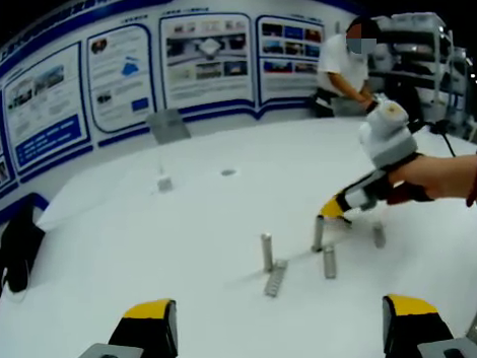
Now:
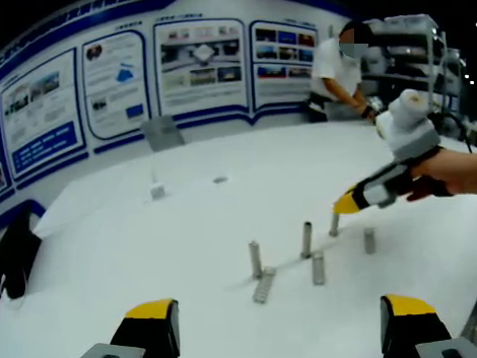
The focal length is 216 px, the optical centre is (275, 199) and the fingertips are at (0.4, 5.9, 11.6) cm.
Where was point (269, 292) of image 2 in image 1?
[281, 286]
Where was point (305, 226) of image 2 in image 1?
[317, 219]
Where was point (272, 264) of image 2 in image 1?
[283, 257]
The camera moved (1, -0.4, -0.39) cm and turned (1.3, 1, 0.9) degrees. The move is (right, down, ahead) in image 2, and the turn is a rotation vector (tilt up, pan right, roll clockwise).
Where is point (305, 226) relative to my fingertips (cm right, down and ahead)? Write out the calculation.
In image 1: (317, 219)
Lens distortion: small
Without the rotation = (317, 219) rotated by (-1.3, -1, -0.9) degrees = (314, 223)
Disparity in x = 314 - 305 = 9 px, too small to triangulate
Depth ≈ 27.8 cm
Right of the camera = (x - centre x) * depth / focal length = (305 - 275) * 27.8 / 216 = 3.9 cm
Down from the camera = (y - centre y) * depth / focal length = (226 - 199) * 27.8 / 216 = 3.5 cm
Offset = (right, down, depth) - fingertips = (3.9, 3.5, 27.8) - (0.4, 5.9, 11.6) = (3.5, -2.4, 16.2) cm
Would the fingertips close on that exact spot? no
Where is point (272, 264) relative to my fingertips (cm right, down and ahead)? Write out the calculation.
In image 1: (283, 257)
Lens distortion: small
Without the rotation = (283, 257) rotated by (-1.3, -1, -0.9) degrees = (280, 262)
Disparity in x = 280 - 272 = 8 px, too small to triangulate
Depth ≈ 29.8 cm
Right of the camera ≈ -0.4 cm
Down from the camera ≈ 9.2 cm
Offset = (right, down, depth) - fingertips = (-0.4, 9.2, 29.8) - (0.4, 5.9, 11.6) = (-0.8, 3.3, 18.2) cm
Would the fingertips close on that exact spot? no
